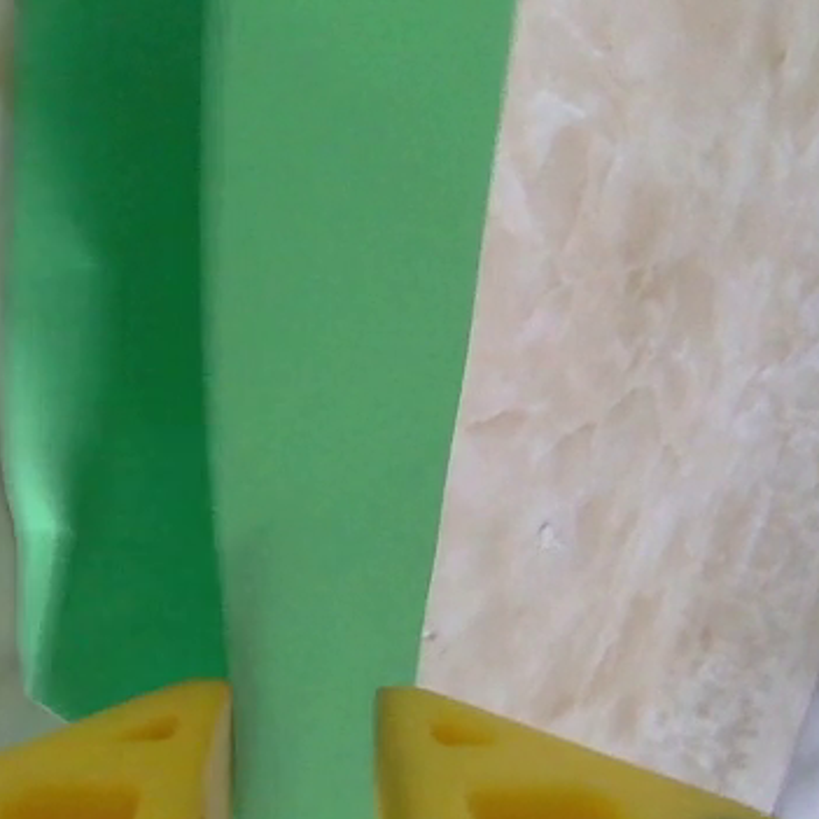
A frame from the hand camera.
Input: What's the depth to the green paper at [103, 334]? Roughly is fine. Say it as you would aloud.
Output: Four inches
Input: Is the gripper lined up with the green paper at [103, 334] to within 1 inch?
Output: No
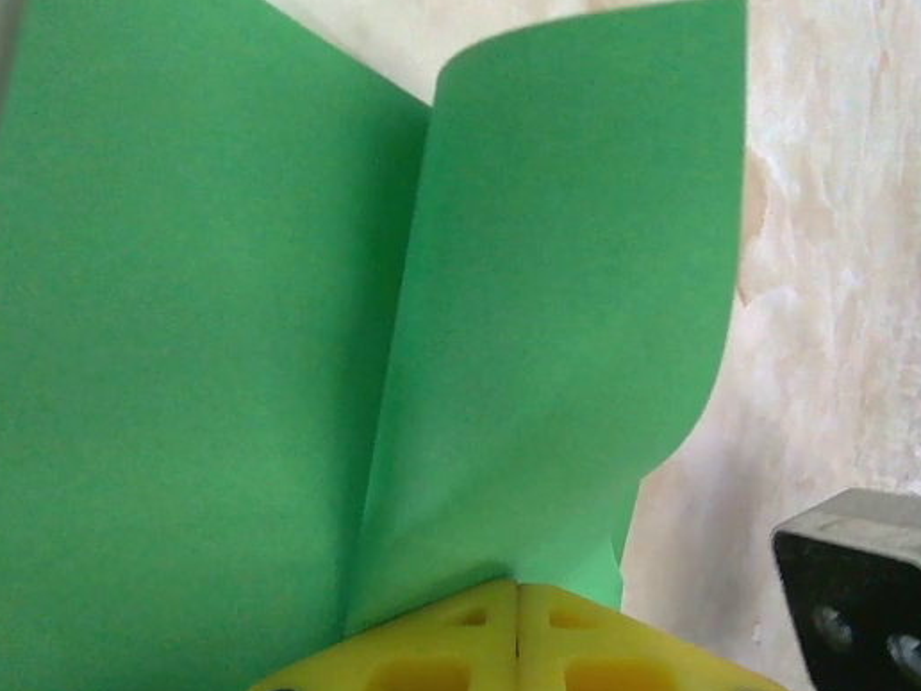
Input: What's the depth to the green paper at [179, 518]? Roughly is fine. Say it as you would aloud.
Output: Two inches
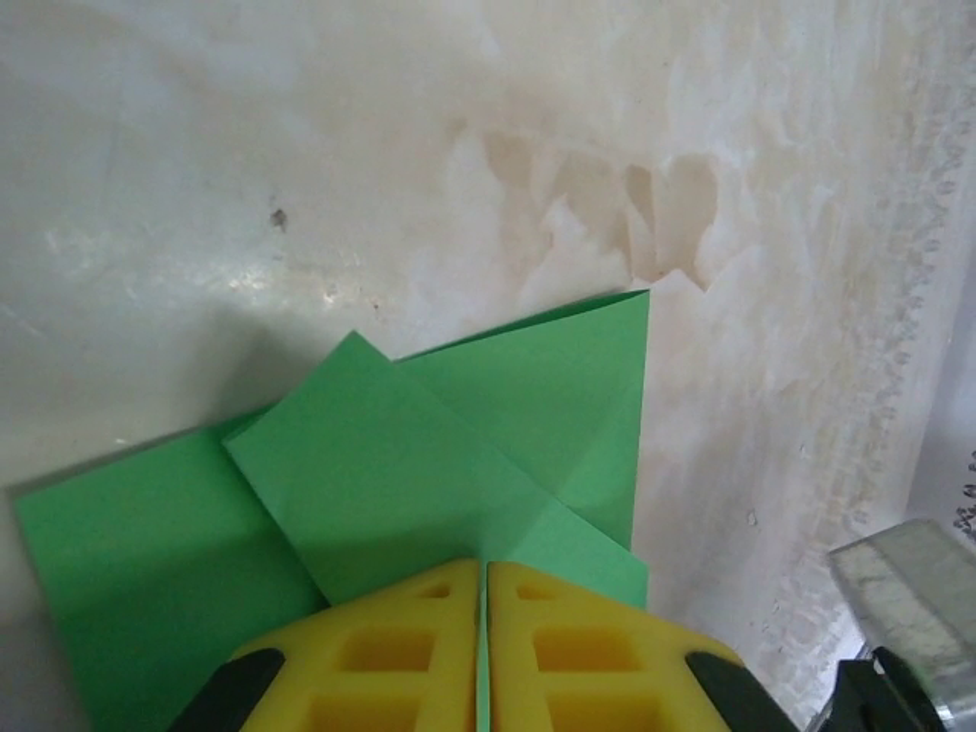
Input: What's the depth to the green paper at [163, 565]? Roughly is fine. Say it as you would aloud.
Output: Two inches
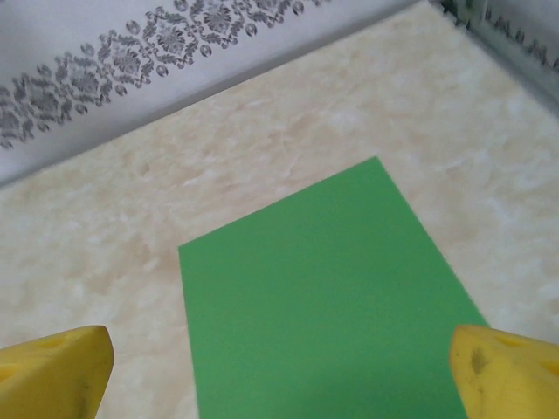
Input: What's the depth to the green sheet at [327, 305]? Roughly is fine. Say it as you would aloud.
Output: Ten inches
